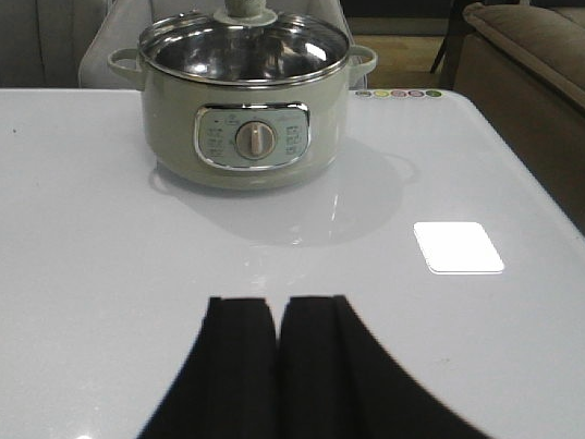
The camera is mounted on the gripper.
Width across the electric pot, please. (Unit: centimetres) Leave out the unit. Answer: 25
